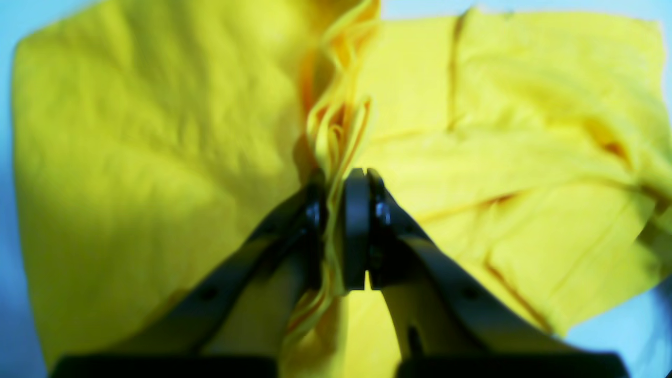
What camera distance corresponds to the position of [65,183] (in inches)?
5.63

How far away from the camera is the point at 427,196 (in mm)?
179

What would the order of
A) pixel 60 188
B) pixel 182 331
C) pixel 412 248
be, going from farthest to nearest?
pixel 60 188
pixel 412 248
pixel 182 331

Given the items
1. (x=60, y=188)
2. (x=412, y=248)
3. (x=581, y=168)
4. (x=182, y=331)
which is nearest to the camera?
(x=182, y=331)

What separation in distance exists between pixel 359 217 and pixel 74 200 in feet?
0.495

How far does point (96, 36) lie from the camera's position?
157mm

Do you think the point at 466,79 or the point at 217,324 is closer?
the point at 217,324

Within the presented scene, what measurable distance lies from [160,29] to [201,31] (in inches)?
0.97

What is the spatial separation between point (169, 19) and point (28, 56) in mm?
79

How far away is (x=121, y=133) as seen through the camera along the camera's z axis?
0.503ft

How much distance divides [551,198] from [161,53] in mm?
262

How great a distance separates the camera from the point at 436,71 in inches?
8.01

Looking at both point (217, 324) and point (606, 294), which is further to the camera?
point (606, 294)

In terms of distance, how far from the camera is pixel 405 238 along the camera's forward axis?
80 millimetres

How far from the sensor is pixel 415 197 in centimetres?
17.8

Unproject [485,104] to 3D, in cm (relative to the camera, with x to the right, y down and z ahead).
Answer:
(10.0, -6.1, 19.9)

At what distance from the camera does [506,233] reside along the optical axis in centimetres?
18.8

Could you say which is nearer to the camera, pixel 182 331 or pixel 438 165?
pixel 182 331

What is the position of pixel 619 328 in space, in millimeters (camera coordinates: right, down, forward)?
(208, 103, 210)

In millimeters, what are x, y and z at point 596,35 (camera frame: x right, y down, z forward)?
(209, -129, 230)

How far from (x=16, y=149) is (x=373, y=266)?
7.82 inches

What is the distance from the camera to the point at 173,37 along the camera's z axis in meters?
0.161

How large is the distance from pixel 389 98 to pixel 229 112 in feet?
0.337
